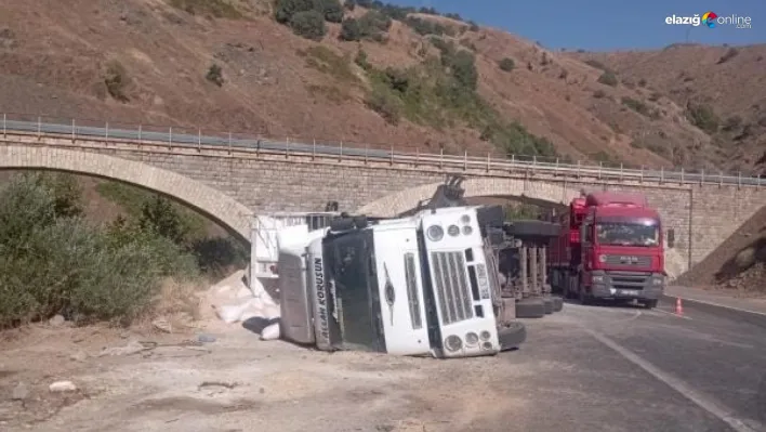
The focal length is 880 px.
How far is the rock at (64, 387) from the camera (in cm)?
982.0
